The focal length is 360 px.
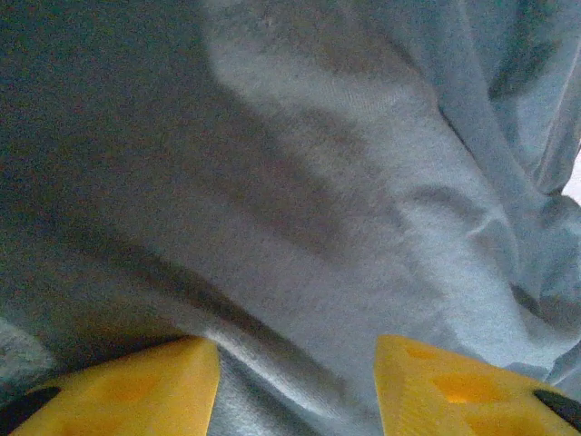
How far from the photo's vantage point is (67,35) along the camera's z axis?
0.061 metres

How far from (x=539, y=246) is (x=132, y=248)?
0.698 feet

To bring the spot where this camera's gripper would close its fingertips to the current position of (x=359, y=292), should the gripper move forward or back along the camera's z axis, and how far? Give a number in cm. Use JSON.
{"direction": "forward", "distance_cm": 2.4}

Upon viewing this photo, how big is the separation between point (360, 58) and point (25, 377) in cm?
10.3

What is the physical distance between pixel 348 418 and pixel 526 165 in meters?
0.137

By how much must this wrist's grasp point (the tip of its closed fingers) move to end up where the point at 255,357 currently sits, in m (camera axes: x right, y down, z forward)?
(-0.010, 0.003, 0.004)

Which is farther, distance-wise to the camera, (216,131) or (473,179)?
(473,179)

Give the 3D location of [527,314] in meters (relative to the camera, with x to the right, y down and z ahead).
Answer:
(0.142, 0.056, 0.210)

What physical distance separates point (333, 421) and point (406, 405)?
62mm

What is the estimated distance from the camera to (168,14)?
68mm

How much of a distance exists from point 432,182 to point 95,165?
4.10 inches

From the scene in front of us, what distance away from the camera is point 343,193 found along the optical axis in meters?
0.103

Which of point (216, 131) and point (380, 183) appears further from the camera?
point (380, 183)

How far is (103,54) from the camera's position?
6.4 cm

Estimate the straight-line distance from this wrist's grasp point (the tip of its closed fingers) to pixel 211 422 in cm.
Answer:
3.0

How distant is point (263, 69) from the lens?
81mm

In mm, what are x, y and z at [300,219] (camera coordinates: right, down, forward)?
(3, 0, 97)

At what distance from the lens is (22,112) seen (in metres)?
0.060

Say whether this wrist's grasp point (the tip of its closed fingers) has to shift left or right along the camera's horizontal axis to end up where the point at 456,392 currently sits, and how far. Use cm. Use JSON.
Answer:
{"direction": "right", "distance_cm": 3.3}

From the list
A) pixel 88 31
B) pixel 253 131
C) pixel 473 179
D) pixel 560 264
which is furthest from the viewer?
pixel 560 264

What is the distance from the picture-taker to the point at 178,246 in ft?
0.260

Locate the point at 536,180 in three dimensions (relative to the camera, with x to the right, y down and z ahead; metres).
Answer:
(0.123, -0.020, 0.177)

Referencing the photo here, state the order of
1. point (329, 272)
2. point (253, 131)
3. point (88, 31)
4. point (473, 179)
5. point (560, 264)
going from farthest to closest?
point (560, 264) → point (473, 179) → point (329, 272) → point (253, 131) → point (88, 31)

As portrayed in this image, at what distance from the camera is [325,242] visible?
104mm

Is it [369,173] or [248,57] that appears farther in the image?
[369,173]

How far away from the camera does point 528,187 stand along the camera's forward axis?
171 millimetres
